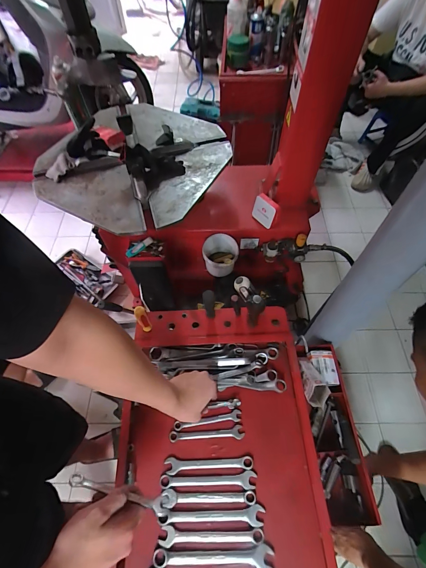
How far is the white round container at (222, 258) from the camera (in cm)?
102.3
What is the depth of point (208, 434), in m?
0.561
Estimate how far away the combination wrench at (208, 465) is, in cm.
54.0
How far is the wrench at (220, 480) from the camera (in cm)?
52.6
